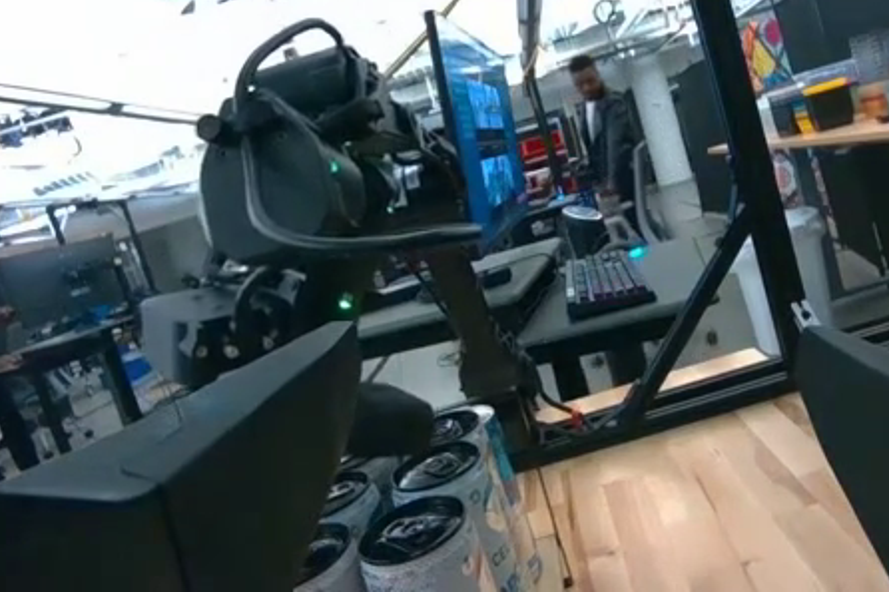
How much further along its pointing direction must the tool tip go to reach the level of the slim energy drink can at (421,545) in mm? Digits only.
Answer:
141
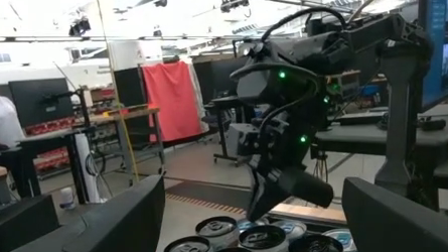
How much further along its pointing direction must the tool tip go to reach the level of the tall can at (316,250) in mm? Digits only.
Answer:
170
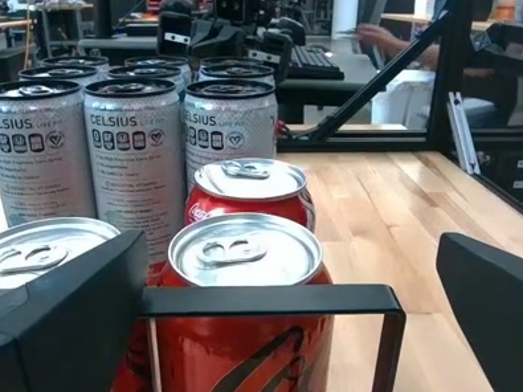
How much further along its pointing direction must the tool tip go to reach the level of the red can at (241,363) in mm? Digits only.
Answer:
6
